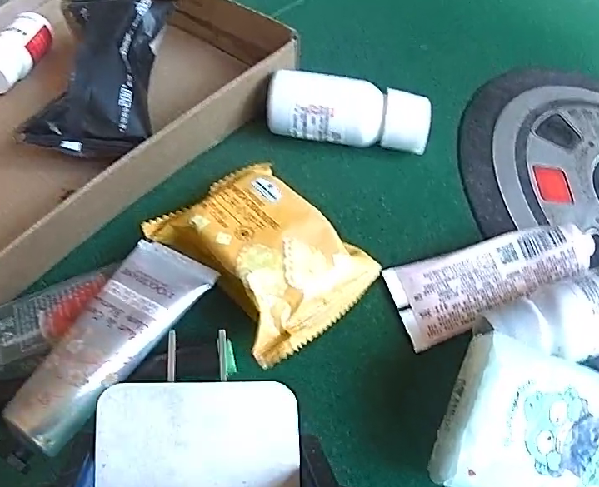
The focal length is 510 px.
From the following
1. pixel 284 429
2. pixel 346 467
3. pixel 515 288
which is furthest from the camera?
pixel 515 288

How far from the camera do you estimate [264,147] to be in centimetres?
26.4

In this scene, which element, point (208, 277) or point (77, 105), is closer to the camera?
point (208, 277)

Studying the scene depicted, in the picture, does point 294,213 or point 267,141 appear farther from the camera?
point 267,141

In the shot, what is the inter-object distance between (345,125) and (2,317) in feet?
0.598

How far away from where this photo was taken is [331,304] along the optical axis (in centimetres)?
19.9

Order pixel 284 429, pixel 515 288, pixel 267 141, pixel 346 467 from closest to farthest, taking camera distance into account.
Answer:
1. pixel 284 429
2. pixel 346 467
3. pixel 515 288
4. pixel 267 141

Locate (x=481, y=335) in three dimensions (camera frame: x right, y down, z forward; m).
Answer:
(0.072, 0.034, 0.189)

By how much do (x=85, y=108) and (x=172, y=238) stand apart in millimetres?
90

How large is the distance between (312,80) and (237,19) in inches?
3.01

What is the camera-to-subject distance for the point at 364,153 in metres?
0.264

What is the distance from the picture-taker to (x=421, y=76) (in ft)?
0.996

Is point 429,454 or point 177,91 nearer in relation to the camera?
point 429,454

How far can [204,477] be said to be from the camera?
0.288 ft

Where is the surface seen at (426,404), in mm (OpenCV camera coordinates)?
(52, 62, 192)

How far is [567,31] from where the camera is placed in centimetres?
35.5

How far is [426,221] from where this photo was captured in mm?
241

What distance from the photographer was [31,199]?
9.51 inches

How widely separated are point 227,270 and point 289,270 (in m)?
0.024

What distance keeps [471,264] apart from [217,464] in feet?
0.522

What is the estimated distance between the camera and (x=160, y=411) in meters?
0.094

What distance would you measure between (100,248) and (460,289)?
0.537ft

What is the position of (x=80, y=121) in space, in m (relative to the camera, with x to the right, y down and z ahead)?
(-0.108, -0.065, 0.237)
